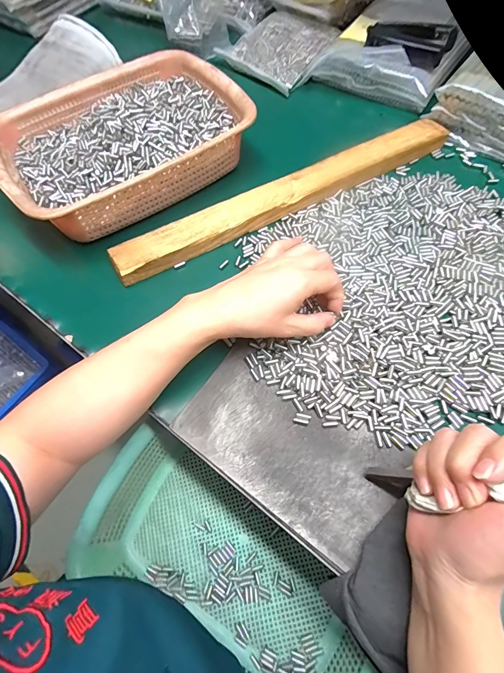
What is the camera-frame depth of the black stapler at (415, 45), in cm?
46.6
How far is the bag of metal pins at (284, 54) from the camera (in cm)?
55.2
